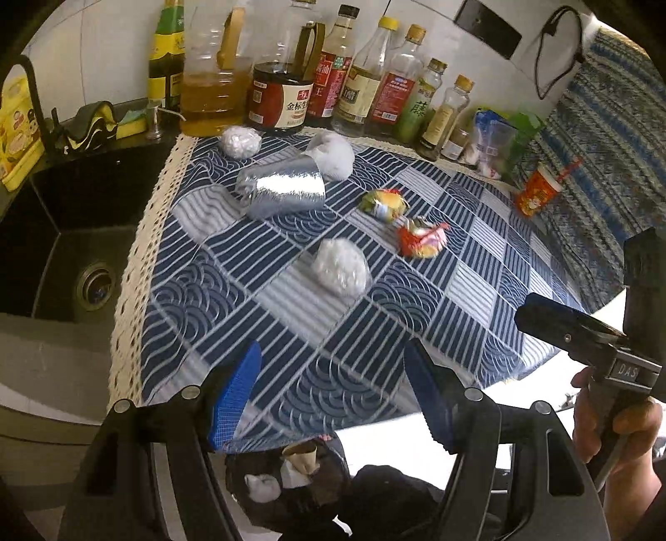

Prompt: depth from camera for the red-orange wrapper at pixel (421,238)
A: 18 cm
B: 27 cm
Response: B

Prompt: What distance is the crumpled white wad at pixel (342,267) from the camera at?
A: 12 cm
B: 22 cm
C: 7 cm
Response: B

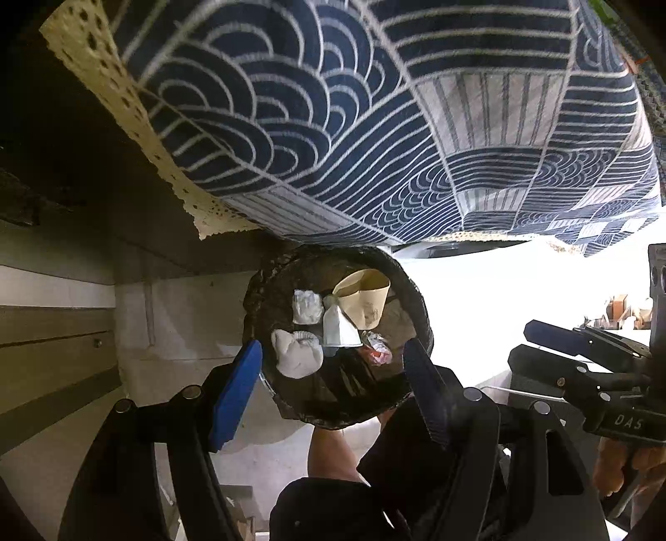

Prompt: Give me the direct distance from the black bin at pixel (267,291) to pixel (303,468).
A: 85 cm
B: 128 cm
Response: A

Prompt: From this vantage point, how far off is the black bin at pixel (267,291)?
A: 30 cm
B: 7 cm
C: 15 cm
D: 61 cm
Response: A

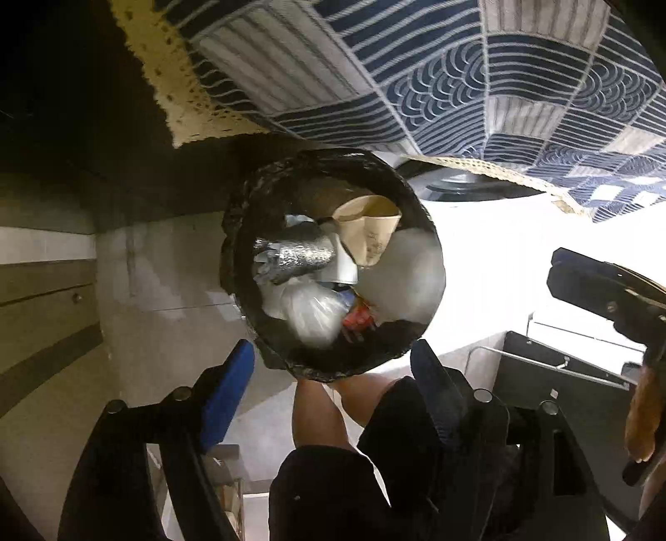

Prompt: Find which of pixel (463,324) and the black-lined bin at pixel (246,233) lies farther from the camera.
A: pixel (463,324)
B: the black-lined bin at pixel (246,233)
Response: A

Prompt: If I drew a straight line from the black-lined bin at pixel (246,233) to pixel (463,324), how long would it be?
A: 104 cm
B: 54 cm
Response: A

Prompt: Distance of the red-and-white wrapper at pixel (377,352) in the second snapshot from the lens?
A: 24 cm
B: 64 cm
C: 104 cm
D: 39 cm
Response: D

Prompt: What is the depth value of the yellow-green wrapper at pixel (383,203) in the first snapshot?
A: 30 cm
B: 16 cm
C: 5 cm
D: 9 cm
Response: A

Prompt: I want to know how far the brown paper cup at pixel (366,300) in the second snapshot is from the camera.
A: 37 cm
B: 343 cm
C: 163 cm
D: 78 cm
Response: A

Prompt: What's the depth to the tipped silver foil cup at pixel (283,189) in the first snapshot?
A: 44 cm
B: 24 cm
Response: B

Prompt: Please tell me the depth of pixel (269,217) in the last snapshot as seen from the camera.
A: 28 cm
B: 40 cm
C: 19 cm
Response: A

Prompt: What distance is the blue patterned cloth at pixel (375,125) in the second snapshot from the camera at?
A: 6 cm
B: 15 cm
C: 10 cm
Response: C

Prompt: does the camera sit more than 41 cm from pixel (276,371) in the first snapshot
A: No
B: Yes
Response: A

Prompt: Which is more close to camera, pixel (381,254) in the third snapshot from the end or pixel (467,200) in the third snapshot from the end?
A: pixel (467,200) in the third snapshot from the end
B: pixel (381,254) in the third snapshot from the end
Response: B

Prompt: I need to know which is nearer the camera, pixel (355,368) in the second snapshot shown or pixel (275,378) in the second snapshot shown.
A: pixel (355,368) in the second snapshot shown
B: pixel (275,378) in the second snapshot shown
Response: B

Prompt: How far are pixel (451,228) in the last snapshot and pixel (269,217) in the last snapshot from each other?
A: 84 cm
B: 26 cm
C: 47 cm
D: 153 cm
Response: A

